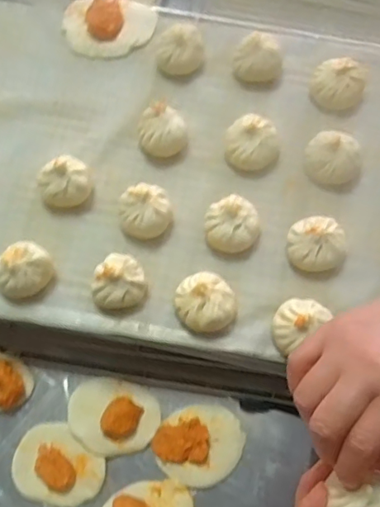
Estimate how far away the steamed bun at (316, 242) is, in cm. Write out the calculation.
Opposite edges: (285, 245), (346, 245)
Physical span ≈ 6.3 cm
Span in pixels = 346 - 285 = 61 px
Focal length ≈ 520 px
Depth = focal length · physical span / span in pixels = 520 · 6.3 / 61 = 53.7 cm
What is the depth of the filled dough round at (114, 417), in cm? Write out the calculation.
Opposite edges: (66, 417), (161, 417)
Physical span ≈ 10.6 cm
Span in pixels = 161 - 66 = 95 px
Depth = focal length · physical span / span in pixels = 520 · 10.6 / 95 = 58.0 cm
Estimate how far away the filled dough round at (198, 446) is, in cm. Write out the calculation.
Opposite edges: (151, 444), (245, 444)
Physical span ≈ 10.5 cm
Span in pixels = 245 - 151 = 94 px
Depth = focal length · physical span / span in pixels = 520 · 10.5 / 94 = 58.1 cm
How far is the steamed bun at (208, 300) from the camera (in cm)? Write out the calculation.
Opposite edges: (205, 271), (206, 336)
Physical span ≈ 6.5 cm
Span in pixels = √((206 - 205)² + (336 - 271)²) = 65 px
Depth = focal length · physical span / span in pixels = 520 · 6.5 / 65 = 52.0 cm
